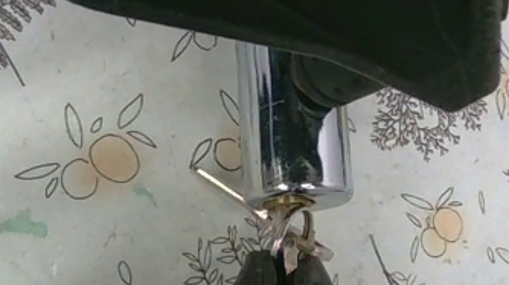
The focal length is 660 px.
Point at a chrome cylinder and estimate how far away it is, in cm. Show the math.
Position in the image: (296, 159)
Edges: (241, 128), (346, 123)
Size in the image = √((346 − 241)² + (128 − 123)²) = 105 px
Physical size ≈ 2.3 cm
Distance = focal length × physical size ÷ size in the image = 660 × 2.3 ÷ 105 = 14.5 cm
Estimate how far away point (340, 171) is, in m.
0.139
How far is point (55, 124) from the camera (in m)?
0.160
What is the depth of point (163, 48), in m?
0.173
